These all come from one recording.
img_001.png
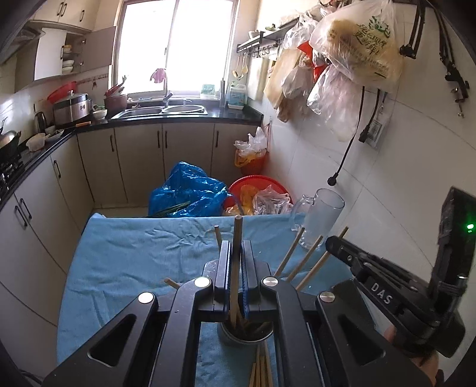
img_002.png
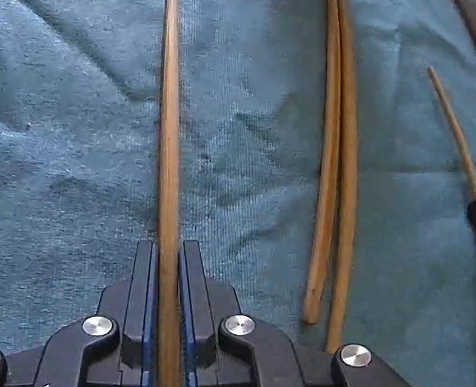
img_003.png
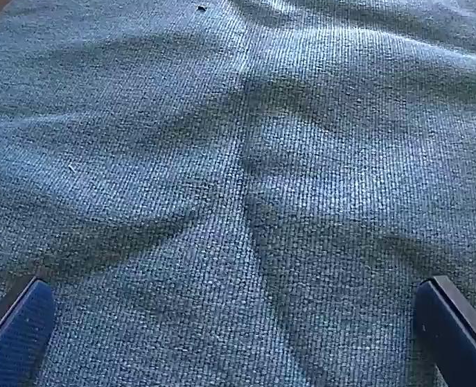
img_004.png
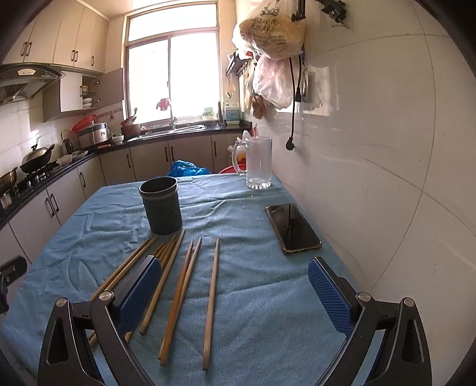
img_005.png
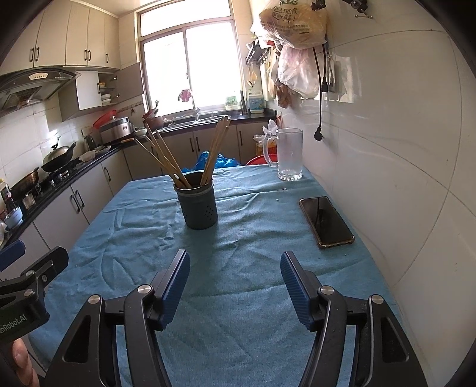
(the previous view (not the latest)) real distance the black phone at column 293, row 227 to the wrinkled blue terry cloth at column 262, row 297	17.6 centimeters
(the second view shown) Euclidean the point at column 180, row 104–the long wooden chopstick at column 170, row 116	1.2 centimeters
